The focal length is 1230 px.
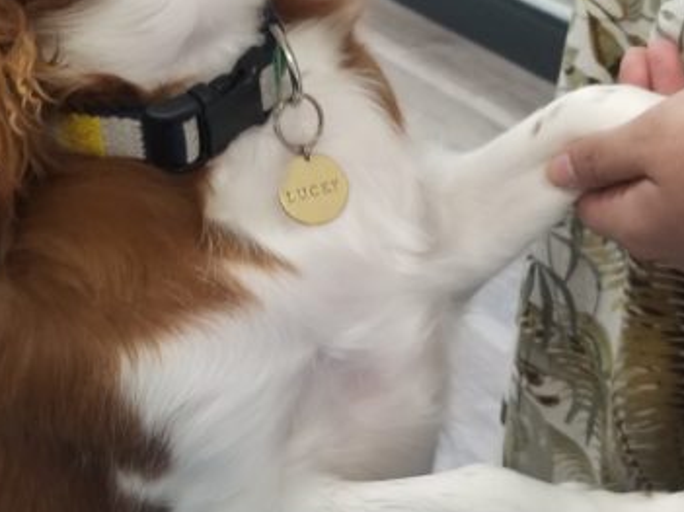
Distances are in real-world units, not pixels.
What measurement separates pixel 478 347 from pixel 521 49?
110 cm

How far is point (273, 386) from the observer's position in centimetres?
104

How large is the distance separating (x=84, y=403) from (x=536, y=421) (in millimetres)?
506

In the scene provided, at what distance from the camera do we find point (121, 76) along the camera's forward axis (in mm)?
1061

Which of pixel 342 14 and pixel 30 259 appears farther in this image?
pixel 342 14

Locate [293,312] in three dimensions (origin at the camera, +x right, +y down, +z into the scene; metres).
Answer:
(-0.04, 0.05, 1.07)

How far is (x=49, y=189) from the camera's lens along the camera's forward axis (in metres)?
1.05

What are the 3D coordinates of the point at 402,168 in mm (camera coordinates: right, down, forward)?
(57, -83, 1164)

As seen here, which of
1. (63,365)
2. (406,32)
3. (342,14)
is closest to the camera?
(63,365)

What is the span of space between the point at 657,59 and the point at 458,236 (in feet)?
0.93

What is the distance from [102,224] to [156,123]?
97 mm

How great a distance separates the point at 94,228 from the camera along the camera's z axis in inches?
40.2

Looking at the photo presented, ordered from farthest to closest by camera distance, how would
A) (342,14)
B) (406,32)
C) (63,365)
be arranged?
(406,32) → (342,14) → (63,365)

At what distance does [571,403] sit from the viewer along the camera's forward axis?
1.23 meters

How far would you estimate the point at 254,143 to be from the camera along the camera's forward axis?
1.07 metres

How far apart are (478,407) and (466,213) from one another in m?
0.82

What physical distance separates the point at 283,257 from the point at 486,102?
178cm

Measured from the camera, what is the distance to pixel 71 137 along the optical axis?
1044mm

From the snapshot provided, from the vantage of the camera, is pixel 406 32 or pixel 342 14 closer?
pixel 342 14

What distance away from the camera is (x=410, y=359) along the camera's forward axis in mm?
1133

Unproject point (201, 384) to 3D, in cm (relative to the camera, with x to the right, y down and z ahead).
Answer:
(-12, 11, 101)

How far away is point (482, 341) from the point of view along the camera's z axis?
2.08m

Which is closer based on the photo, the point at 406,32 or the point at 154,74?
the point at 154,74
